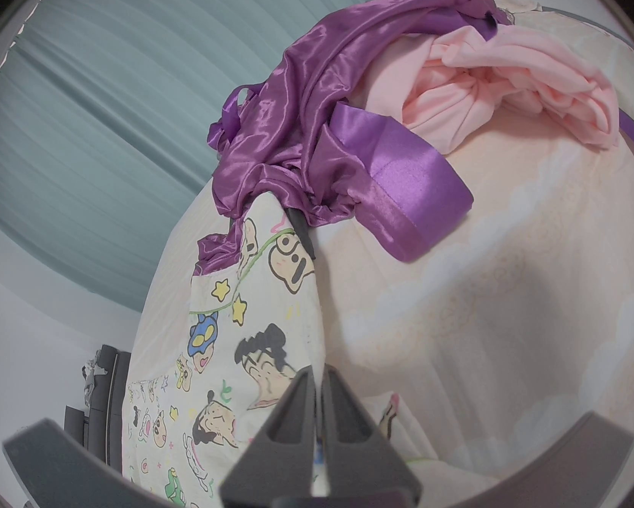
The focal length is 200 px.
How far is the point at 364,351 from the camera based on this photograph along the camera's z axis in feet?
0.283

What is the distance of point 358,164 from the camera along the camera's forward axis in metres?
0.092

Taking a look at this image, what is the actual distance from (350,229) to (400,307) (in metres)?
0.064

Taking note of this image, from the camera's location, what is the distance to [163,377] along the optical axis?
0.189 meters

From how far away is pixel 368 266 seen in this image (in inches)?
4.36

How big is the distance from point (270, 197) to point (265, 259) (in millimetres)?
44

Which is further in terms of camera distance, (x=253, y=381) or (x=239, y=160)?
(x=239, y=160)

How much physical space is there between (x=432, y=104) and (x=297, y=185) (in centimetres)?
10.7

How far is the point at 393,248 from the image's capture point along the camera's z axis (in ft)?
0.316

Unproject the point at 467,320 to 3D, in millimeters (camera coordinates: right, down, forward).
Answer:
(62, 26, 66)

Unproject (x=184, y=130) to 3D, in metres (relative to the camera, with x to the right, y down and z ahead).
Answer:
(-0.781, -0.746, 0.918)

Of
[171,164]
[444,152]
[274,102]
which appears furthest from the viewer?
[171,164]

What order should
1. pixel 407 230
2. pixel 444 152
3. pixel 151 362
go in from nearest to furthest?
pixel 407 230 → pixel 444 152 → pixel 151 362

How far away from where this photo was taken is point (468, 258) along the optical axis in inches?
3.03

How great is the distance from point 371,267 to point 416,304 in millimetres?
34

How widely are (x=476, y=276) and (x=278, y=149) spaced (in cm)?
16.6

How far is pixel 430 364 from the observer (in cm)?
6.6

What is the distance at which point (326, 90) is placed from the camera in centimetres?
10.8

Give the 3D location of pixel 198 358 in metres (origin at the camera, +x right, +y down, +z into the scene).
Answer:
(-0.109, 0.094, 0.147)

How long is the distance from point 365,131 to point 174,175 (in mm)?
1437

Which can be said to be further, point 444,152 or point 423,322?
point 444,152

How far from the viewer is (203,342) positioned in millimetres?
153
